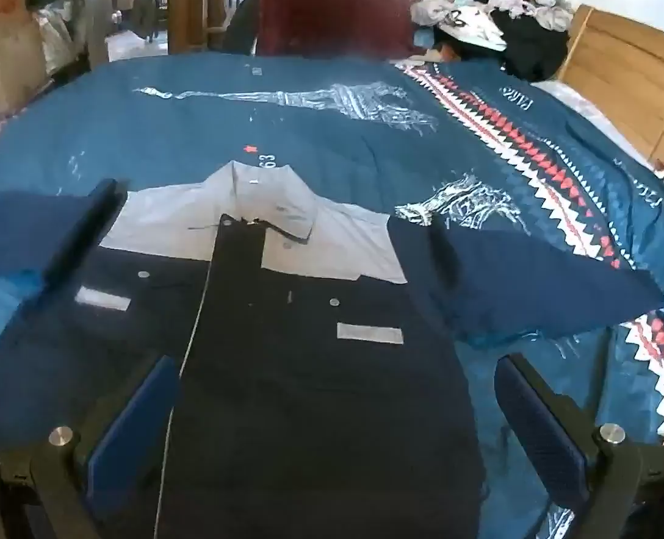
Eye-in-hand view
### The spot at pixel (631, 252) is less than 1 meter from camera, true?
Yep.

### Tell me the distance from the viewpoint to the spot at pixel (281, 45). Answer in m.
Somewhere near 0.974 meters.

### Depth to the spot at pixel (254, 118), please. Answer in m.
Around 0.639 meters.

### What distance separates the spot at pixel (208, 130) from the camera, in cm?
60.0 centimeters, roughly.

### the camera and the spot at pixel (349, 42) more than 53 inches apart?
Nope.

